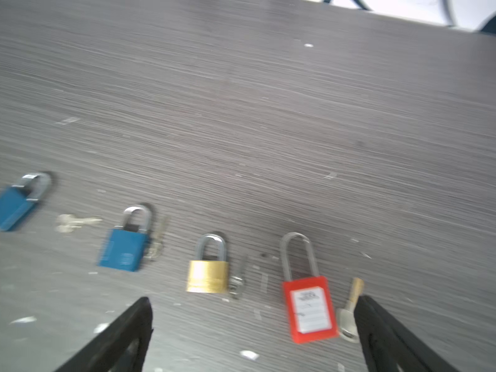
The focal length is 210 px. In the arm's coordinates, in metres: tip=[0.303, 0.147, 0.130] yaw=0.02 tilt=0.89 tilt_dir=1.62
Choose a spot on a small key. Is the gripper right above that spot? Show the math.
Small key: pixel (239, 280)
Going straight down, the gripper lands at: (258, 296)
Error right in the image ≈ -0.019 m
Error up in the image ≈ 0.014 m
Image right, in the arm's axes = (cos(yaw), sin(yaw)) = (cos(0.02), sin(0.02)) = (1.000, 0.020)
Image up, in the arm's axes = (-sin(yaw), cos(yaw)) = (-0.020, 1.000)
Move = error right × image right + error up × image up = -0.019 × (1.000, 0.020) + 0.014 × (-0.020, 1.000) = (-0.019, 0.014) m
Target = tip + move = (0.303, 0.147) + (-0.019, 0.014) = (0.284, 0.161) m
Length of the move = √((-0.019)² + 0.014²) = 0.024 m
Lined up (within 0.02 m)? 0.024 ≥ 0.02, so no
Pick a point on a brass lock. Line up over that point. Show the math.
Brass lock: pixel (208, 273)
Going straight down, the gripper lands at: (258, 296)
Error right in the image ≈ -0.049 m
Error up in the image ≈ 0.019 m
Image right, in the arm's axes = (cos(yaw), sin(yaw)) = (cos(0.02), sin(0.02)) = (1.000, 0.020)
Image up, in the arm's axes = (-sin(yaw), cos(yaw)) = (-0.020, 1.000)
Move = error right × image right + error up × image up = -0.049 × (1.000, 0.020) + 0.019 × (-0.020, 1.000) = (-0.049, 0.018) m
Target = tip + move = (0.303, 0.147) + (-0.049, 0.018) = (0.254, 0.165) m
Length of the move = √((-0.049)² + 0.018²) = 0.052 m
Lined up before moving (within 0.02 m)? 0.052 ≥ 0.02, so no
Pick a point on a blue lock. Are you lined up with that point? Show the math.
Blue lock: pixel (10, 206)
Going straight down, the gripper lands at: (258, 296)
Error right in the image ≈ -0.264 m
Error up in the image ≈ 0.084 m
Image right, in the arm's axes = (cos(yaw), sin(yaw)) = (cos(0.02), sin(0.02)) = (1.000, 0.020)
Image up, in the arm's axes = (-sin(yaw), cos(yaw)) = (-0.020, 1.000)
Move = error right × image right + error up × image up = -0.264 × (1.000, 0.020) + 0.084 × (-0.020, 1.000) = (-0.266, 0.079) m
Target = tip + move = (0.303, 0.147) + (-0.266, 0.079) = (0.037, 0.226) m
Length of the move = √((-0.266)² + 0.079²) = 0.277 m
Lined up (within 0.02 m)? 0.277 ≥ 0.02, so no
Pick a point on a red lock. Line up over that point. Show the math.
Red lock: pixel (309, 306)
Going straight down, the gripper lands at: (258, 296)
Error right in the image ≈ 0.045 m
Error up in the image ≈ -0.007 m
Image right, in the arm's axes = (cos(yaw), sin(yaw)) = (cos(0.02), sin(0.02)) = (1.000, 0.020)
Image up, in the arm's axes = (-sin(yaw), cos(yaw)) = (-0.020, 1.000)
Move = error right × image right + error up × image up = 0.045 × (1.000, 0.020) + (-0.007) × (-0.020, 1.000) = (0.045, -0.006) m
Target = tip + move = (0.303, 0.147) + (0.045, -0.006) = (0.348, 0.141) m
Length of the move = √(0.045² + (-0.006)²) = 0.045 m
Lined up before moving (within 0.02 m)? 0.045 ≥ 0.02, so no
